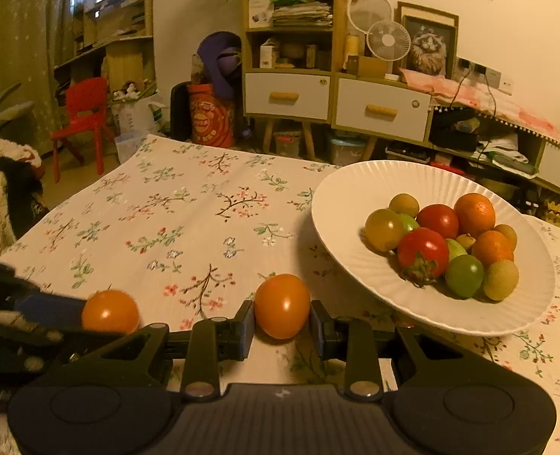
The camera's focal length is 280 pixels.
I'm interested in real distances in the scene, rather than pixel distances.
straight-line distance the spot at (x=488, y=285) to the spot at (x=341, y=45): 111.9 cm
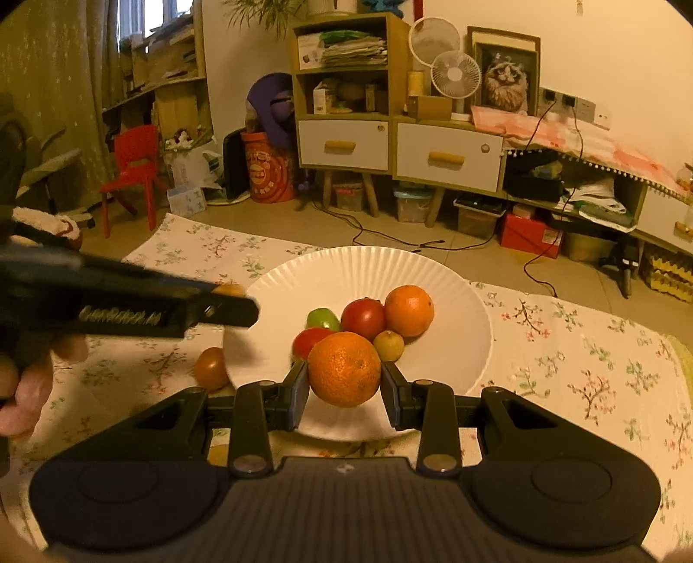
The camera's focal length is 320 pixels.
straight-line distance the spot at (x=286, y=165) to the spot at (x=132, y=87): 165.9 cm
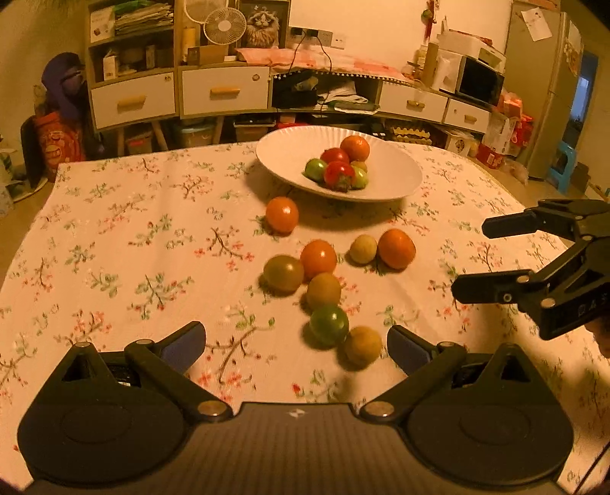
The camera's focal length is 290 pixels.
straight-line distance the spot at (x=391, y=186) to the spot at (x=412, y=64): 152.0 cm
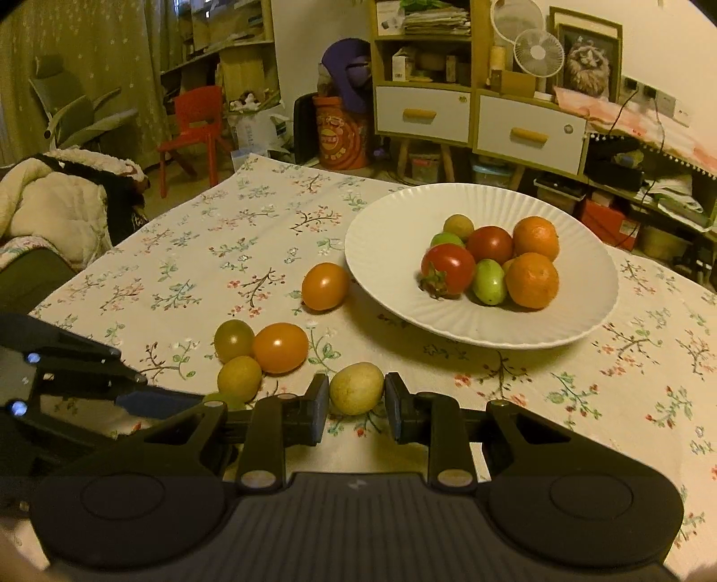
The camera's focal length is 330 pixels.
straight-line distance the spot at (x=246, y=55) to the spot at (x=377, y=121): 100.0 cm
